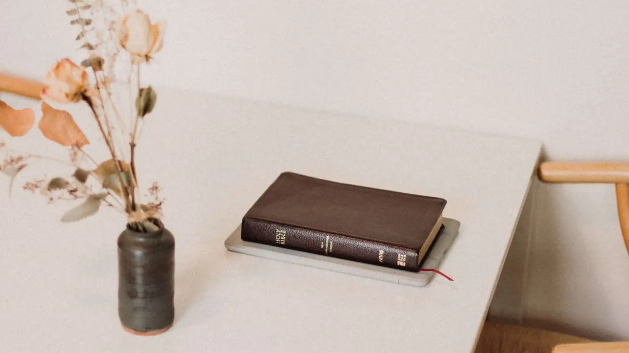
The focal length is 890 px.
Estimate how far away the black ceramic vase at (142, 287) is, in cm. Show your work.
Edge pixels: (145, 231), (145, 334)
True span ~ 11.7 cm
Apparent span = 334 - 231 = 103 px
Depth = focal length * true span / apparent span = 890 * 11.7 / 103 = 101.1 cm
